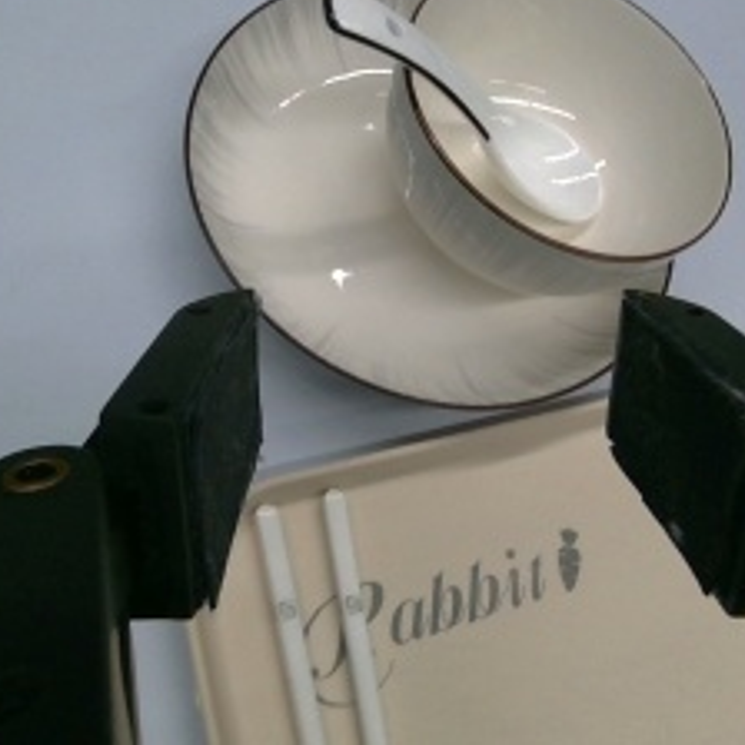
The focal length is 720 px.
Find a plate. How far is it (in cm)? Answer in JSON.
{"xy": [450, 340], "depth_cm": 25.9}
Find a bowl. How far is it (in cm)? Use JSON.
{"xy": [567, 54], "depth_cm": 26.2}
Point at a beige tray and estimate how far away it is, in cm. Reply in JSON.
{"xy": [606, 660], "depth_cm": 23.4}
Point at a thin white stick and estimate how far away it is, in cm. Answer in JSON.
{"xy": [337, 513], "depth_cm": 22.5}
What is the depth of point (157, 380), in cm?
8.1
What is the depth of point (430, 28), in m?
0.230
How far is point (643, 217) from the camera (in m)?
0.248
